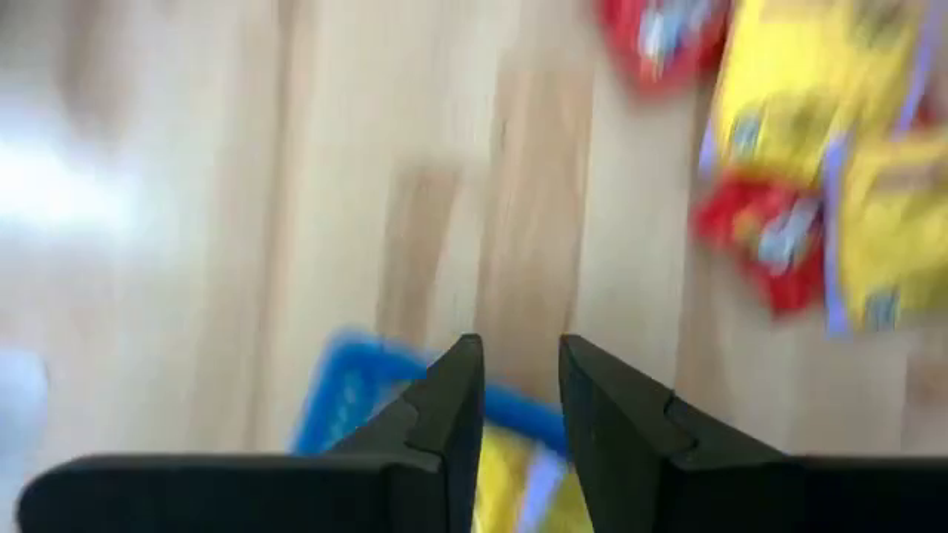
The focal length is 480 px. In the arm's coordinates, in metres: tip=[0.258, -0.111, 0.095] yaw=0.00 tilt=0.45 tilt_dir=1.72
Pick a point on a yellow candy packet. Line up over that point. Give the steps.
Yellow candy packet: at (827, 58)
Going straight down, the gripper lands at: (519, 336)
Offset right in the picture ≈ 0.116 m
Offset up in the picture ≈ 0.105 m
Picture right, in the arm's axes = (cos(yaw), sin(yaw)) = (cos(0.00), sin(0.00)) = (1.000, 0.000)
Picture up, in the arm's axes = (-sin(yaw), cos(yaw)) = (0.000, 1.000)
Move = offset right * picture right + offset up * picture up = 0.116 * (1.000, 0.000) + 0.105 * (0.000, 1.000) = (0.116, 0.105) m
Goal = tip + move = (0.258, -0.111) + (0.116, 0.105) = (0.374, -0.006) m
Distance to move = sqrt(0.116^2 + 0.105^2) = 0.156 m
Lined up already (within 0.02 m)? 0.156 >= 0.02, so no
